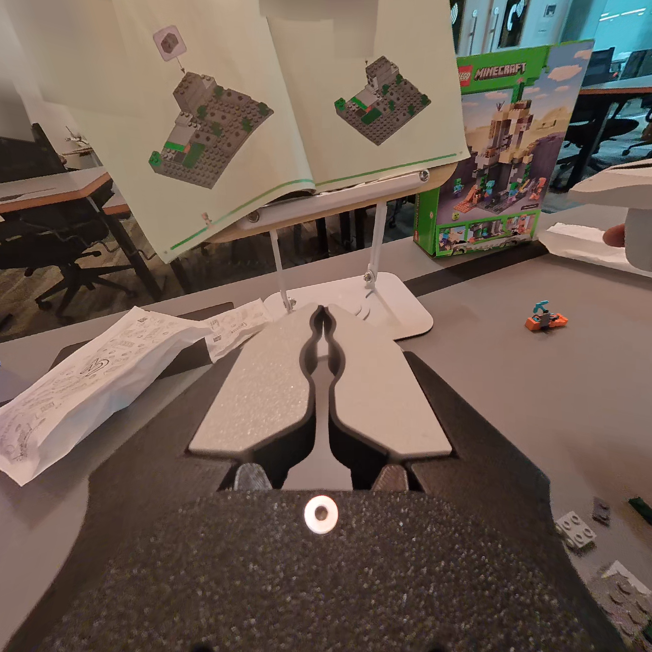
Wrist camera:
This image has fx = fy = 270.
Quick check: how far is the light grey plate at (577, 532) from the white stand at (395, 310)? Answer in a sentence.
The actual distance between the light grey plate at (577, 532) and the white stand at (395, 310) is close to 0.273 metres.

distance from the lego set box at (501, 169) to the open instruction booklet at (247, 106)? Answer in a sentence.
A straight line from the lego set box at (501, 169) to the open instruction booklet at (247, 106) would be 0.403 metres long.

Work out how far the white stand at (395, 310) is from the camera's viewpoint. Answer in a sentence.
The depth at the white stand at (395, 310) is 0.393 metres.

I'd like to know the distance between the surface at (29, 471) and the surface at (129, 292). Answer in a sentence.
The real-world distance between the surface at (29, 471) and the surface at (129, 292) is approximately 2.037 metres.

